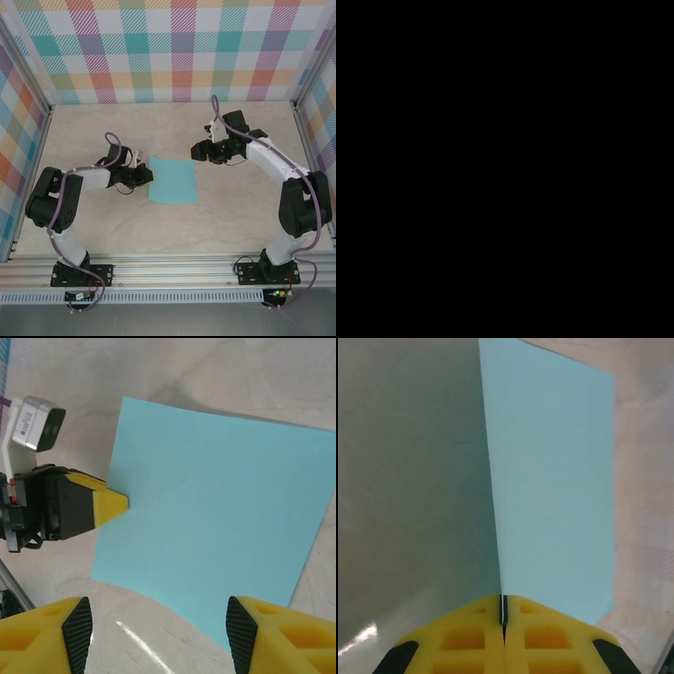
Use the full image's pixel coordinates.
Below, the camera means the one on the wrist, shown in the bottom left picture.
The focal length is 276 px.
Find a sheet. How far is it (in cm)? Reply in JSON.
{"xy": [227, 514], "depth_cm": 23.6}
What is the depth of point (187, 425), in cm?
25.9
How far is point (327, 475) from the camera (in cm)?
18.5
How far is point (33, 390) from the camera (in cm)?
48.8
